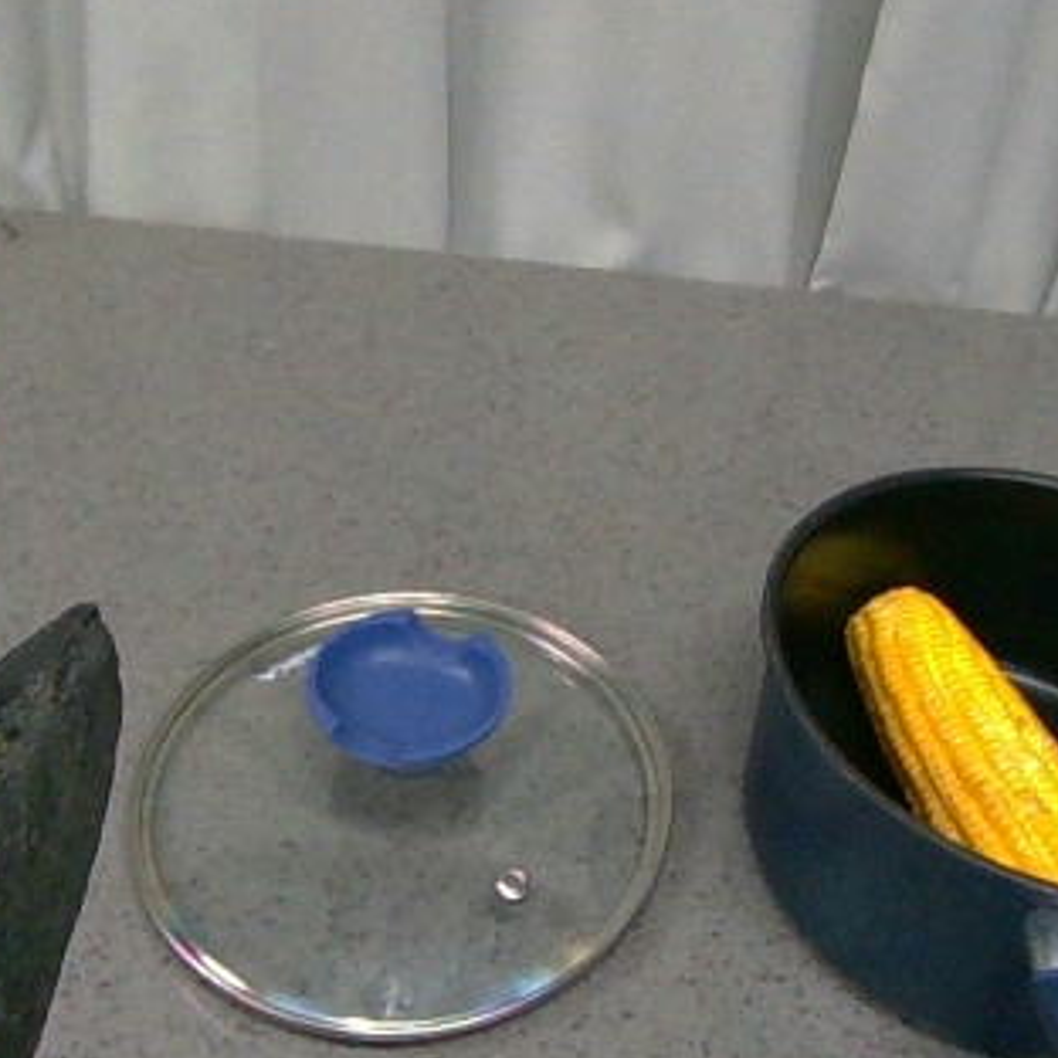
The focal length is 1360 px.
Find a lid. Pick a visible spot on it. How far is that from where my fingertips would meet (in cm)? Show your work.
Where the fingertips would meet: at (685, 658), depth ~ 10.2 cm
Lid: at (425, 896), depth ~ 39.9 cm
Forward = object depth - fingertip depth = 39.9 - 10.2 = 29.7 cm
Right of the fingertips ~ -4.7 cm
Down from the fingertips ~ 12.5 cm
Total distance = sqrt(forward**2 + right**2 + down**2) = sqrt(29.7**2 + (-4.7)**2 + 12.5**2) = 32.6 cm
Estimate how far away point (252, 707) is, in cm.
45.7
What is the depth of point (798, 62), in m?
0.65
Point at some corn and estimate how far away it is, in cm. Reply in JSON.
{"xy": [968, 744], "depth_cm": 38.6}
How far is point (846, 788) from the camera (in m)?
0.35
